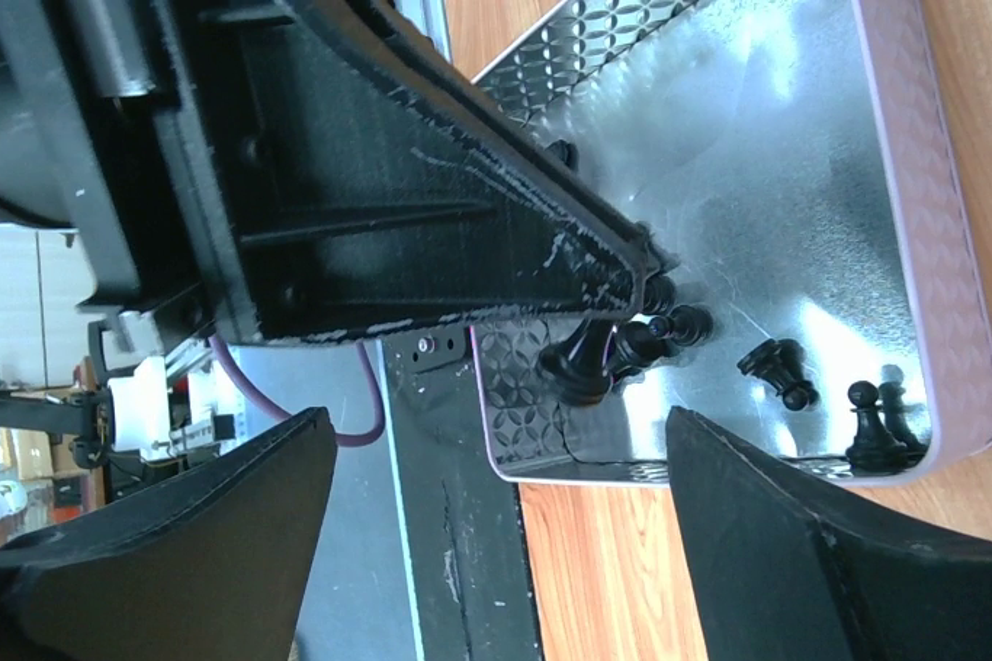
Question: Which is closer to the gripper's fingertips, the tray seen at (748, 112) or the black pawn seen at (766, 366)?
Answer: black pawn

